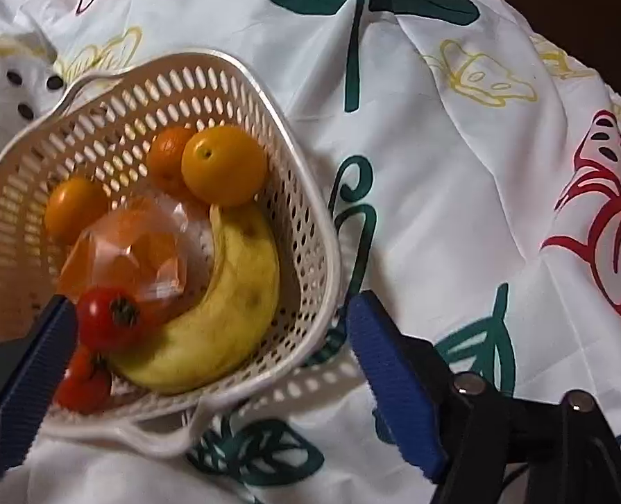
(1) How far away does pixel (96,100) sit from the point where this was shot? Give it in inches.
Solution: 7.6 in
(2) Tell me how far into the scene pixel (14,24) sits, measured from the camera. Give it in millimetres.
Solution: 320 mm
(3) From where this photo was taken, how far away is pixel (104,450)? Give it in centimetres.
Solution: 14.7 cm
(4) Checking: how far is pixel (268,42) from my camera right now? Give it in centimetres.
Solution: 25.7 cm
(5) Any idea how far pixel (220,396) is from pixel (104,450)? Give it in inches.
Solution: 2.3 in
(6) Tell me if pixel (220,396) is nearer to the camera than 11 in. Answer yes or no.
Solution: Yes
